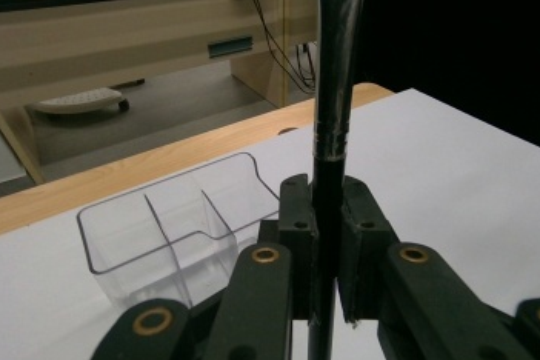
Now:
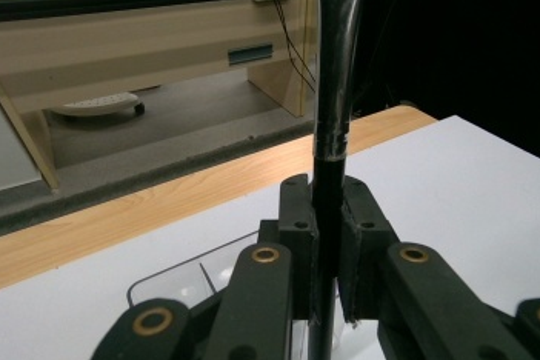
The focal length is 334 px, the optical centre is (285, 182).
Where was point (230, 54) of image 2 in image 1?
[209, 47]
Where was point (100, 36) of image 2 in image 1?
[79, 31]
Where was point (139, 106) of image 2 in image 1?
[123, 103]
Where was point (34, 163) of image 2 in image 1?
[18, 159]
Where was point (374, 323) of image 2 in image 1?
hidden
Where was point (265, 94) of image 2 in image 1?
[248, 87]
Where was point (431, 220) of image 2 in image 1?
[379, 176]
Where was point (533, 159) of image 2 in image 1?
[480, 123]
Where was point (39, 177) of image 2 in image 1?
[23, 173]
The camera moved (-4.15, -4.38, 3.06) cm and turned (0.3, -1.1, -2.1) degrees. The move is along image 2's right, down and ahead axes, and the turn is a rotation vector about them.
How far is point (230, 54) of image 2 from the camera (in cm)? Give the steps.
Match in image 1: (209, 47)
Lens distortion: small
Without the rotation = (209, 47) rotated by (-0.3, 1.1, 2.1) degrees = (221, 47)
Parallax in x = 221 − 230 = -9 px, too small to triangulate
Depth ≈ 140.4 cm
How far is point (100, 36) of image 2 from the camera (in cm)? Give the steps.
Match in image 1: (79, 31)
Lens distortion: small
Without the rotation = (79, 31) rotated by (-0.3, 1.1, 2.1) degrees = (94, 28)
Parallax in y = 28 − 36 = -8 px, too small to triangulate
Depth ≈ 111.0 cm
